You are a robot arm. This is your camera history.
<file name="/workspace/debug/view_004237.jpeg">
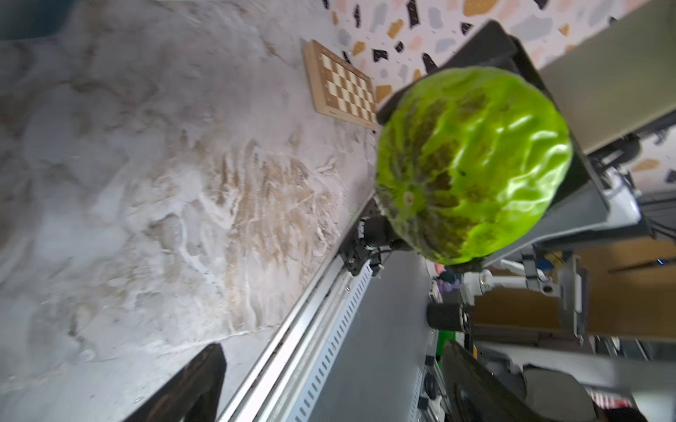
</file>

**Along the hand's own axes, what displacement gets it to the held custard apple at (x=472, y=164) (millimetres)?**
right: 43, up: 69 and forward: 11

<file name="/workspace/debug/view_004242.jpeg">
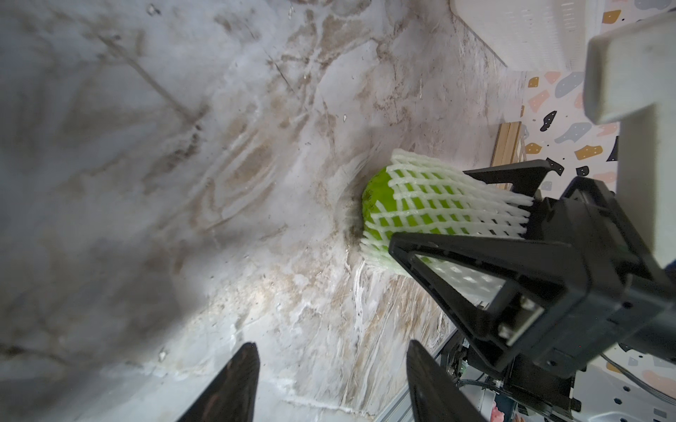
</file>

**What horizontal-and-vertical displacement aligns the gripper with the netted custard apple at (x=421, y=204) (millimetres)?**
right: 54 and up: 29

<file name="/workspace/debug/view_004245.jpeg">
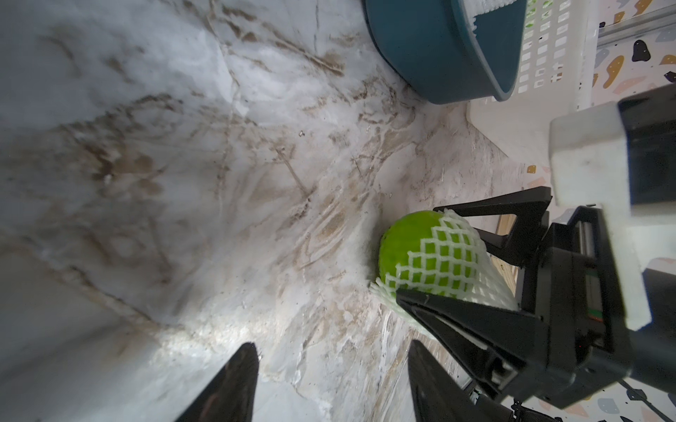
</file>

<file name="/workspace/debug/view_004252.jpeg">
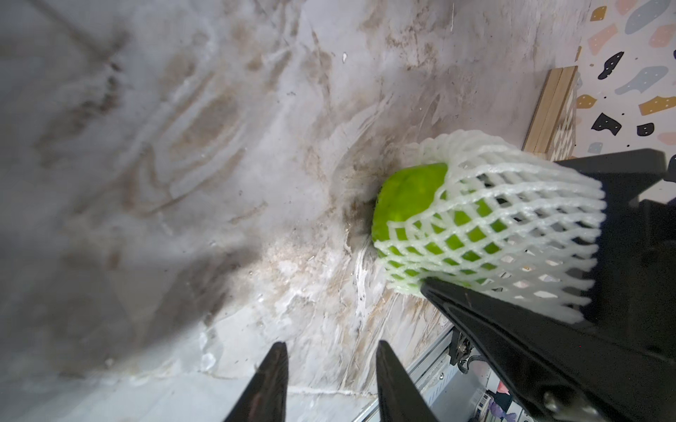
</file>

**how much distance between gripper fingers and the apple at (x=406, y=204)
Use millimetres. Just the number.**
77

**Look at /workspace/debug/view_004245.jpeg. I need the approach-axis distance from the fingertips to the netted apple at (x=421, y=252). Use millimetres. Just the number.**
75

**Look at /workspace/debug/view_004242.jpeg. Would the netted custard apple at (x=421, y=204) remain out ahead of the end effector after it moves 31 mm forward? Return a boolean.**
true

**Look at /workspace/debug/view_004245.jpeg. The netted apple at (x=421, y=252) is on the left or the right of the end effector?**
right

